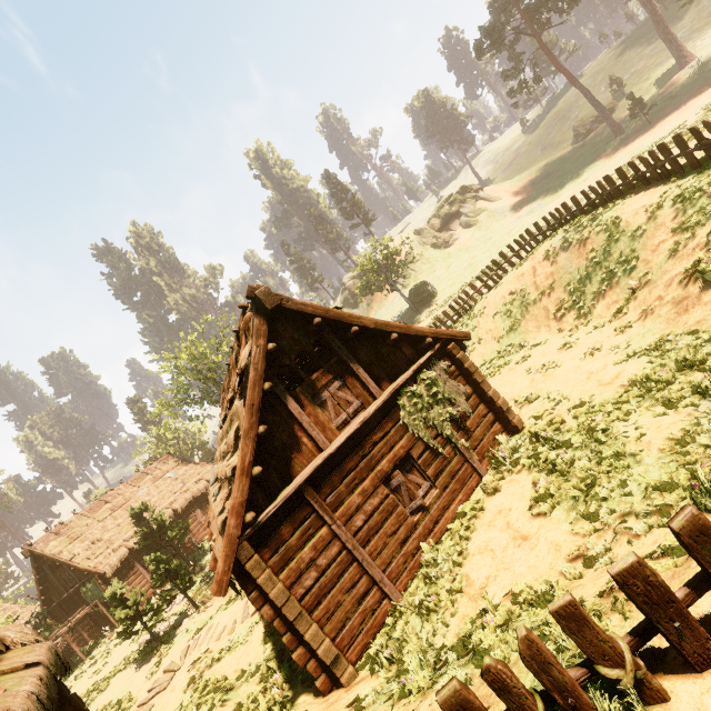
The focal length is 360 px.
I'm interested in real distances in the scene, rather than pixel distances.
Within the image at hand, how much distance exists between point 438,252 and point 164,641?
50.8 metres

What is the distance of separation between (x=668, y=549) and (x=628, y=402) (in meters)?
4.97

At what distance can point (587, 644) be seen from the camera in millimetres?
3021

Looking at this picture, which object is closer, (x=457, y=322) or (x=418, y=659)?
(x=418, y=659)

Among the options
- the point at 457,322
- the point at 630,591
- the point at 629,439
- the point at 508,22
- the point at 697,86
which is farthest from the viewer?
the point at 508,22

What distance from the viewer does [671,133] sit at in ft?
85.8

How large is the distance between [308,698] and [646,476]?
817 cm

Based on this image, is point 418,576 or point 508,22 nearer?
point 418,576

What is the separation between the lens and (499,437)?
34.0 feet

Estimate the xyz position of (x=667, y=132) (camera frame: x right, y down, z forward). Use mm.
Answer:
(24311, -17377, 27734)

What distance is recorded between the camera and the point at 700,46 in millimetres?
41688

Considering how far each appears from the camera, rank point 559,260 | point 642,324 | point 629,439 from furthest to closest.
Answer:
point 559,260
point 642,324
point 629,439

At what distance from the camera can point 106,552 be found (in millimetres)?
23719

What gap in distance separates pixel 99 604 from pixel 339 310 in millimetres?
26907

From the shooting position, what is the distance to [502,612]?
5.37 metres

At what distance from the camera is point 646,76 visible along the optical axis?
160 ft

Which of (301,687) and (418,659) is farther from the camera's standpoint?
(301,687)

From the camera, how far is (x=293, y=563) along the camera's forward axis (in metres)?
7.63

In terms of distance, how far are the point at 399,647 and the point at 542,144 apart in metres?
79.9

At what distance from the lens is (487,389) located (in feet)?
35.4

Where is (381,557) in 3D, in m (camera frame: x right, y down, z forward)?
(0.62, 4.77, 8.41)

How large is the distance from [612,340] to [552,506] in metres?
7.08

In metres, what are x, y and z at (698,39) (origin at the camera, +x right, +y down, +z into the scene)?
(42.63, -39.31, 44.22)
